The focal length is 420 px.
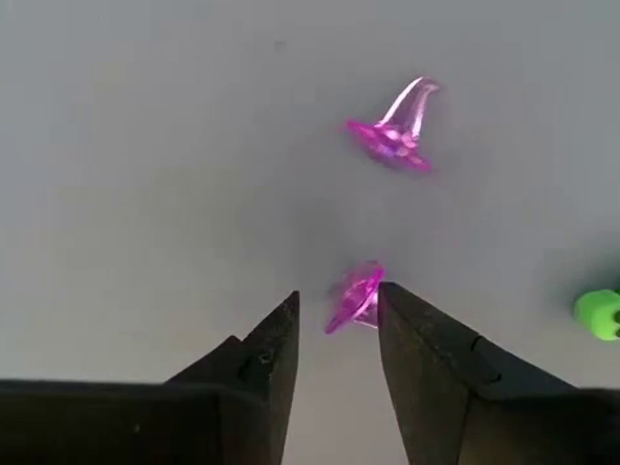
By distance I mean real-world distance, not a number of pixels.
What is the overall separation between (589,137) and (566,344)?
5.7cm

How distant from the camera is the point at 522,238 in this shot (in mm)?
113

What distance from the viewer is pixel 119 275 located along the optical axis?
4.76 inches

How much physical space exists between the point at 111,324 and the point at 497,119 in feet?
0.403

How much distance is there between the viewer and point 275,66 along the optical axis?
0.105m

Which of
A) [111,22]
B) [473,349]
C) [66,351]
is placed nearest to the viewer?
[473,349]

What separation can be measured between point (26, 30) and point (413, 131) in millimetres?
103

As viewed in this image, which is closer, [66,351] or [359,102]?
[359,102]

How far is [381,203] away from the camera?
0.112 meters

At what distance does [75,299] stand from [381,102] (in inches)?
4.13

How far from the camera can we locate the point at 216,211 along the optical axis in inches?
4.51

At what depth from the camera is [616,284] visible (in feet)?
0.377

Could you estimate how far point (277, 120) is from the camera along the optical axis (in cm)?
10.8

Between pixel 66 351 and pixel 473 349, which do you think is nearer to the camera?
pixel 473 349

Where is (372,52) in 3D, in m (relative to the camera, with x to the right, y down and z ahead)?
(0.015, -0.044, 0.103)

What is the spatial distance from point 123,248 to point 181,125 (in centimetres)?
3.9

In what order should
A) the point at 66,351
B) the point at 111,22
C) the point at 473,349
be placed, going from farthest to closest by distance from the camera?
the point at 66,351
the point at 111,22
the point at 473,349

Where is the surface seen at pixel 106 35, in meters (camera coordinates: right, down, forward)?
(-0.052, -0.050, 0.104)

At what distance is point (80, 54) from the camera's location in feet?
0.347

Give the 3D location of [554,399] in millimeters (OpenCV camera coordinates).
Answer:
(26, 17, 44)

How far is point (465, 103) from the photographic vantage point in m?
0.105

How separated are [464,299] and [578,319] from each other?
0.032 meters
